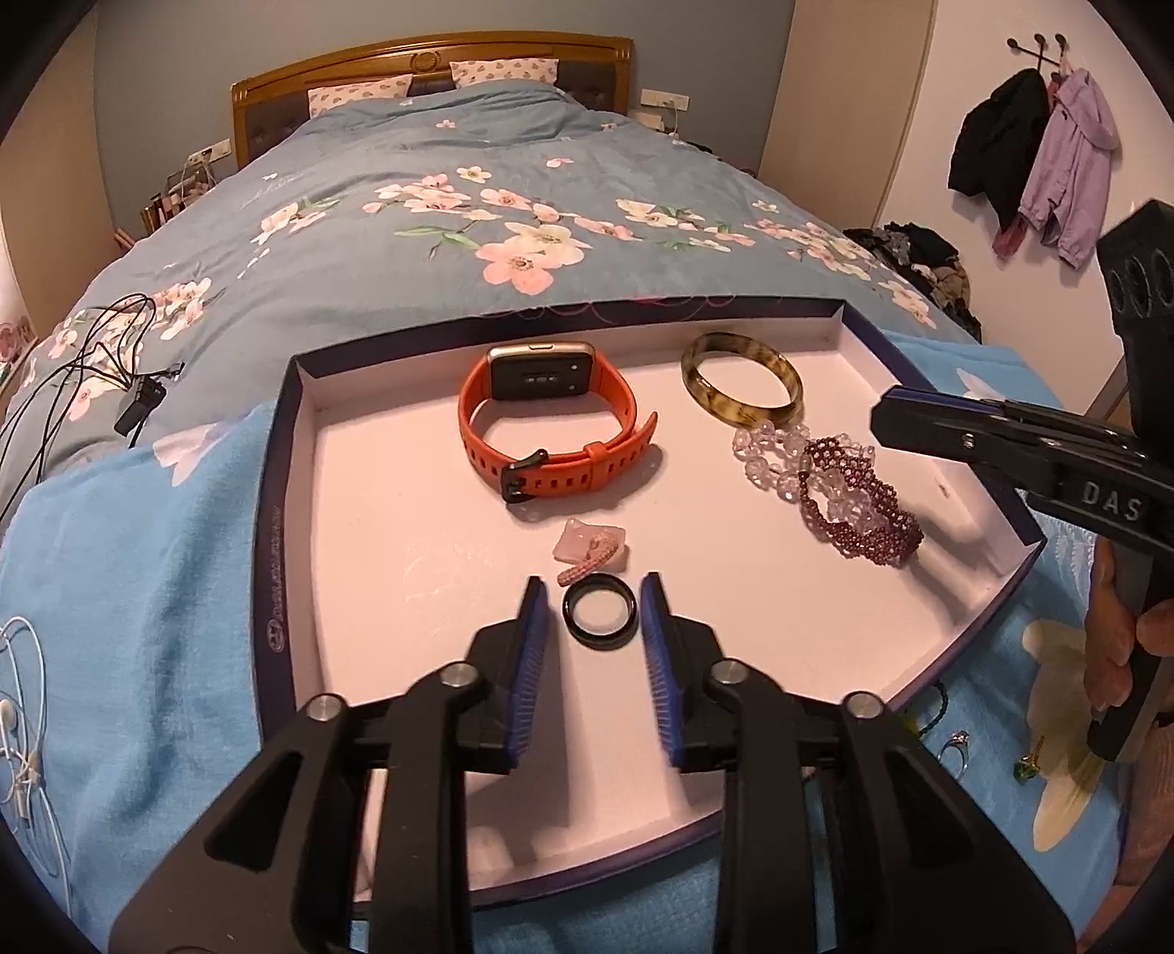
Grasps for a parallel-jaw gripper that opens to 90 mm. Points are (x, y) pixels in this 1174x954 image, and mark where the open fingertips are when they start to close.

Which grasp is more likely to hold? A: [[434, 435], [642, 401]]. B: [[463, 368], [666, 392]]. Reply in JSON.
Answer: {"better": "A", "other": "slips"}

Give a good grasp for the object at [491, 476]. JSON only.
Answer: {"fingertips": [[440, 420], [674, 436]]}

